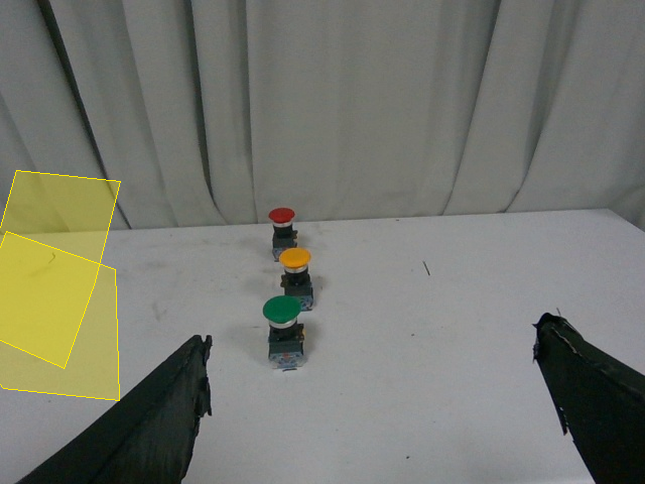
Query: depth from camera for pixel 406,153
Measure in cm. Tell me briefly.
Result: Estimated at 64 cm.
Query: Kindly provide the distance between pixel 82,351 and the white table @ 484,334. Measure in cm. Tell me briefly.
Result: Roughly 47 cm.
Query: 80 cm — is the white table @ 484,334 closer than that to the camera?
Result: Yes
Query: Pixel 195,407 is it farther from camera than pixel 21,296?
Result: No
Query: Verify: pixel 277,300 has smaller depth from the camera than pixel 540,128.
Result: Yes
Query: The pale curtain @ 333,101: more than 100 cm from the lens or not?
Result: No
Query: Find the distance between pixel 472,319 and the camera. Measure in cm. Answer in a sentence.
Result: It's about 49 cm away.
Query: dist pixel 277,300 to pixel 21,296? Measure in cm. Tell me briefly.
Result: About 40 cm.
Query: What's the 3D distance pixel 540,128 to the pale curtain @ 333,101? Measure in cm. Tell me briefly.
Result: Around 33 cm, point to point.
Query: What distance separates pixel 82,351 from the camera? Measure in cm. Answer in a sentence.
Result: It's about 46 cm away.
